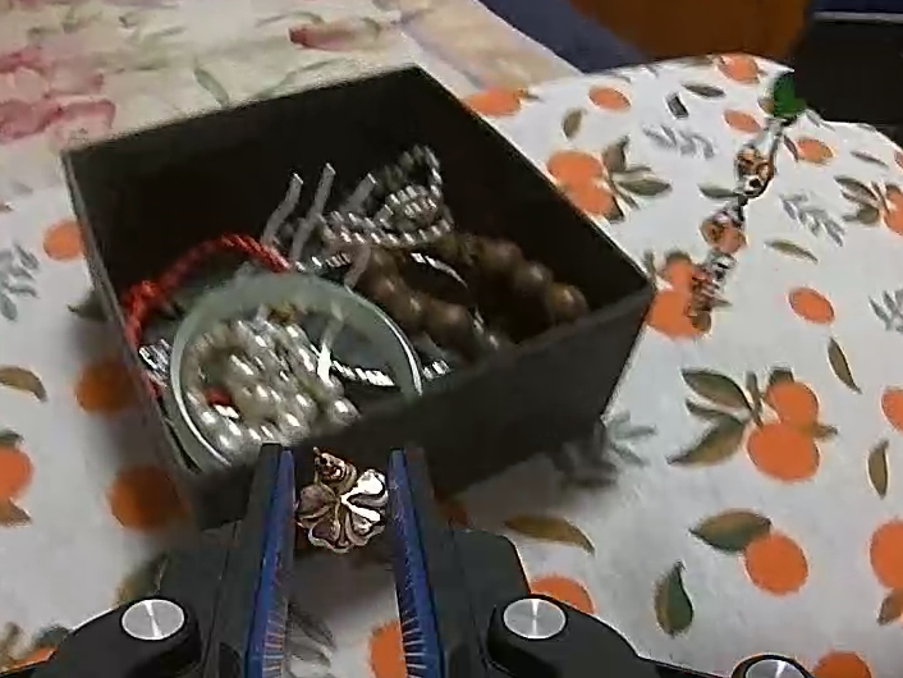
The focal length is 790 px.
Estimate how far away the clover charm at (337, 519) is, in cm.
12.9
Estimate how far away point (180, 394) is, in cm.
20.2
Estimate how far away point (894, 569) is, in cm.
18.7
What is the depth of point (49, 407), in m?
0.231
